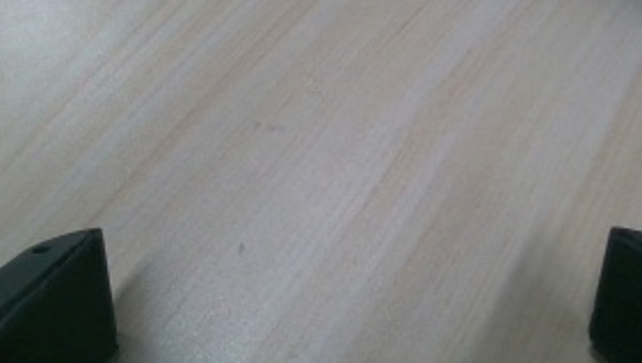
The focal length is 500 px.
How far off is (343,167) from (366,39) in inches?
1.63

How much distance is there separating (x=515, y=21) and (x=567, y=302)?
0.264 ft

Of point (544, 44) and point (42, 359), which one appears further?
point (544, 44)

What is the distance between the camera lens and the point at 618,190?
0.380 feet

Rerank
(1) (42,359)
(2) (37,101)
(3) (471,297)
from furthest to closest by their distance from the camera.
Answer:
1. (2) (37,101)
2. (3) (471,297)
3. (1) (42,359)

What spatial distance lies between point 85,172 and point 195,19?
0.176 feet

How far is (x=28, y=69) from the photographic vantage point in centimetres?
12.8

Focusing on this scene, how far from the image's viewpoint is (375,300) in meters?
0.100

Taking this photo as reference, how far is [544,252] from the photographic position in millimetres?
107

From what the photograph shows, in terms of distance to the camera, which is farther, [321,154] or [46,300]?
[321,154]

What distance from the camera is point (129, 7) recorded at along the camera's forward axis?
141mm

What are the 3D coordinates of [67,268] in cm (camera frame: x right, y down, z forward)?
(-3.7, 1.3, 7.0)

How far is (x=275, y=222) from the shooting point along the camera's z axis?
0.356ft

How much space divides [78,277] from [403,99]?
0.284 feet

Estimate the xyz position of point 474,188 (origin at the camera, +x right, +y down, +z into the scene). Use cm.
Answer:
(3.5, 0.2, 11.5)

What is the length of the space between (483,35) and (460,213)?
0.056 m

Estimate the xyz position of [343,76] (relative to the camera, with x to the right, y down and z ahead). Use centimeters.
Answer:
(0.6, -2.7, 13.1)

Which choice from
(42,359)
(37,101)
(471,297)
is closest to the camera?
(42,359)

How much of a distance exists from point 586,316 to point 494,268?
2.0 centimetres

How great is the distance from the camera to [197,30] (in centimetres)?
13.7

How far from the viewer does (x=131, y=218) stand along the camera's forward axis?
0.108 meters

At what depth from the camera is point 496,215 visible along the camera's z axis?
4.38 inches

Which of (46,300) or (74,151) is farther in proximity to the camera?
(74,151)
